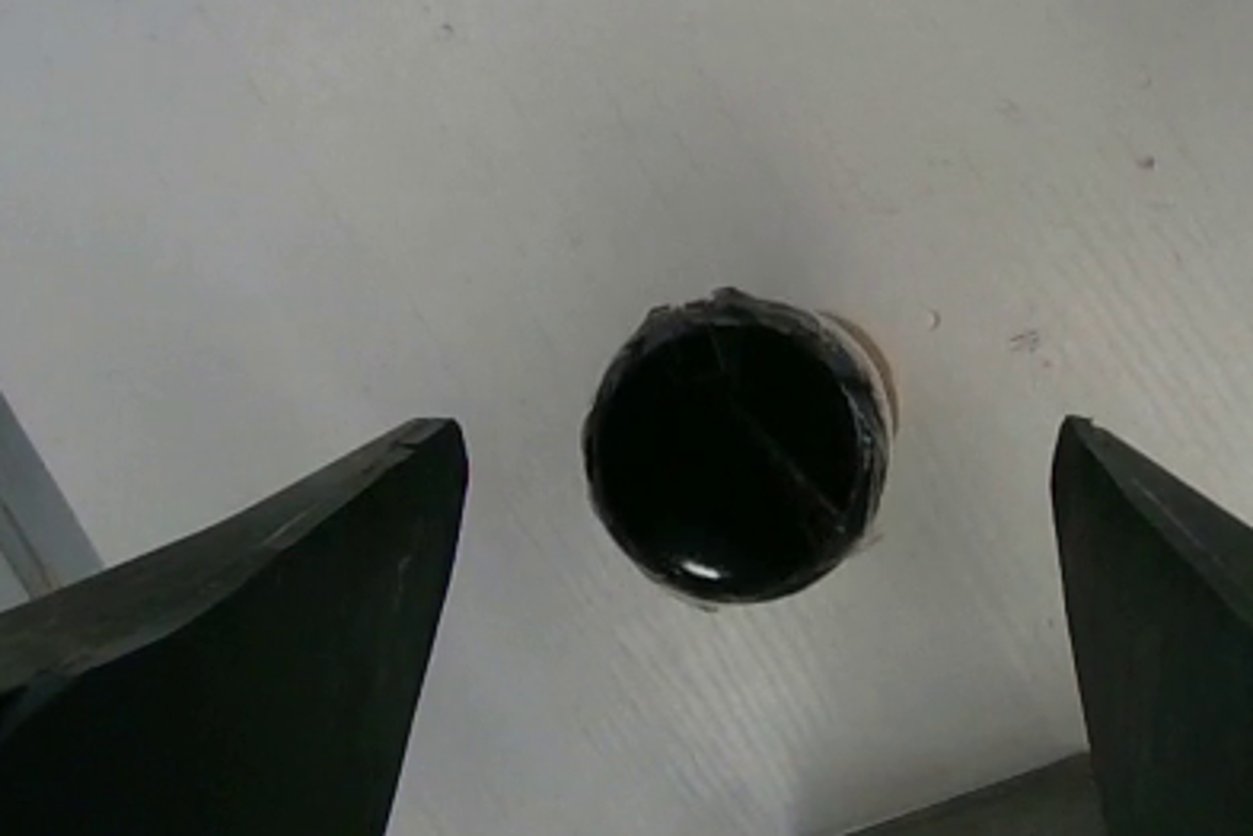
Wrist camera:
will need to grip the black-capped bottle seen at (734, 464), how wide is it 4.0 cm
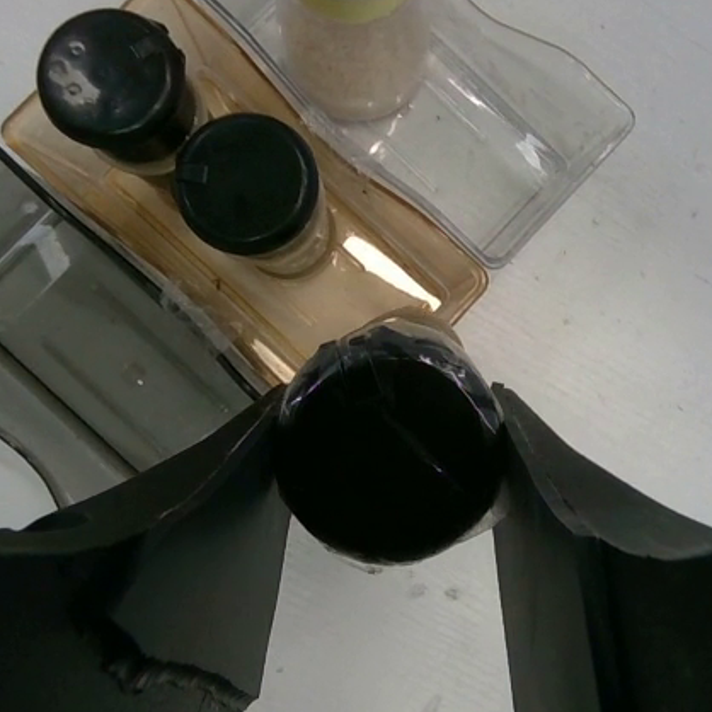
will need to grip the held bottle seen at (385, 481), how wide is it 4.3 cm
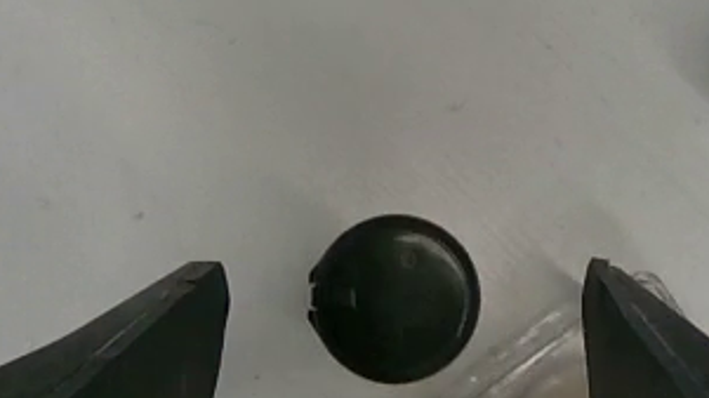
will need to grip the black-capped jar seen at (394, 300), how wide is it 4.1 cm
